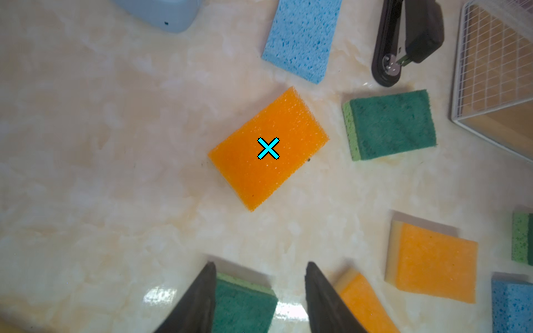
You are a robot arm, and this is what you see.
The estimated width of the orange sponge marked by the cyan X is 0.07 meters.
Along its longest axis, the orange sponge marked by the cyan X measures 0.11 meters.
